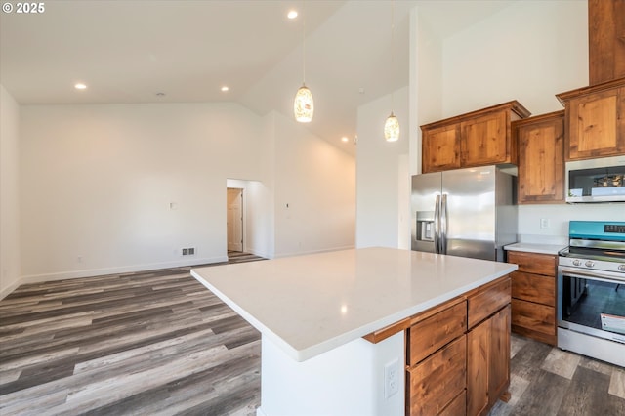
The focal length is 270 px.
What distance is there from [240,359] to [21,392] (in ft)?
4.96

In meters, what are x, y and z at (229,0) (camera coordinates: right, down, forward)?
(-0.90, -2.28, 2.99)

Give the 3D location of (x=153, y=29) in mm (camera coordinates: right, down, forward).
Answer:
(-1840, -2066, 3166)

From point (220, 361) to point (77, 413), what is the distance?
92 centimetres

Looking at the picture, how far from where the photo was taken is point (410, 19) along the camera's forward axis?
344 centimetres

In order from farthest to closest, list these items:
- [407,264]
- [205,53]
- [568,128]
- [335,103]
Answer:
[335,103] → [205,53] → [568,128] → [407,264]

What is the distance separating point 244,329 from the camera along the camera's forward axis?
9.72ft

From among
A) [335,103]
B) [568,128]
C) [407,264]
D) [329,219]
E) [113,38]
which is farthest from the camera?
[329,219]

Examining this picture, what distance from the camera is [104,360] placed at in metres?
2.35

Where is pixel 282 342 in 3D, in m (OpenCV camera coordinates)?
(-0.08, 0.36, 0.74)

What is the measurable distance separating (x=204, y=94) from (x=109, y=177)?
2.50m

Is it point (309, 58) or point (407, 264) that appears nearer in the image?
point (407, 264)

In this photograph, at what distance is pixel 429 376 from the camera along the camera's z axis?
1146 millimetres

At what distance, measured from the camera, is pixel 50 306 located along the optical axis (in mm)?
3656

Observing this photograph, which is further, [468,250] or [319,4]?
[319,4]

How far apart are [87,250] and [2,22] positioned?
390 centimetres

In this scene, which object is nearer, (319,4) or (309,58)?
(319,4)

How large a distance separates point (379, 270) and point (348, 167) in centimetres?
699

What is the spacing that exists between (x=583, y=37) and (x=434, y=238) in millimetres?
2536

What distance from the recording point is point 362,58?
446 cm

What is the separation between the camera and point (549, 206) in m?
2.96

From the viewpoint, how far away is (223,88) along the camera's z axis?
5566 millimetres

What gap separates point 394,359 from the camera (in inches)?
39.8
